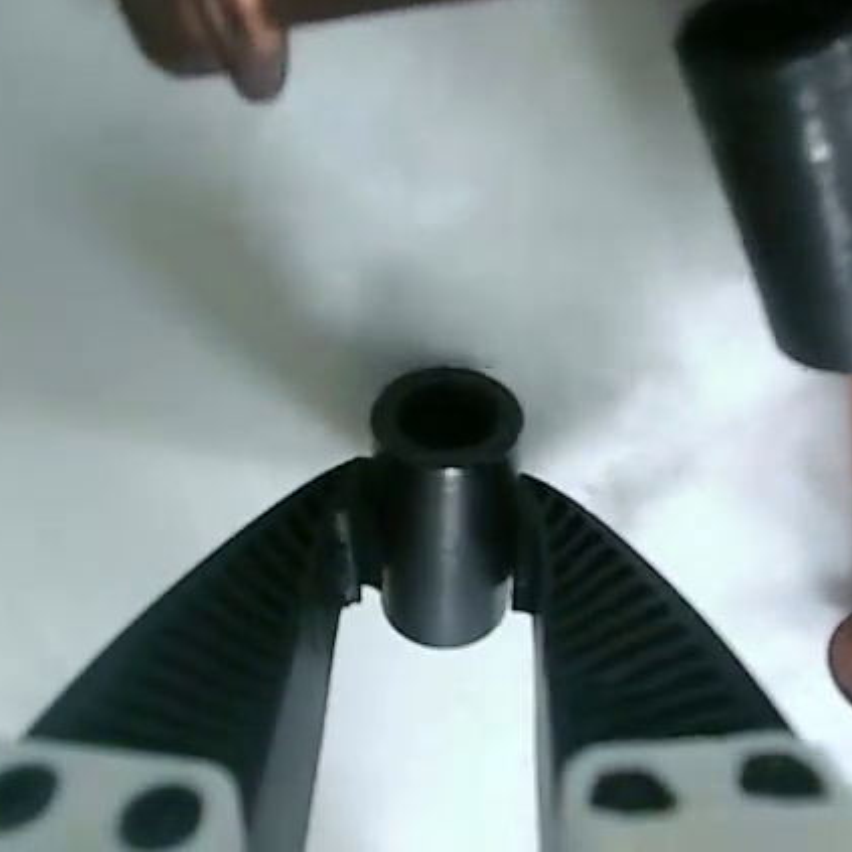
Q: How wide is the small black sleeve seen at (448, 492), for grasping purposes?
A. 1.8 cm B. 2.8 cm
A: A. 1.8 cm
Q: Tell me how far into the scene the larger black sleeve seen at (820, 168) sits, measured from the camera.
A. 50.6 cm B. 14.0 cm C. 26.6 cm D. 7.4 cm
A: D. 7.4 cm
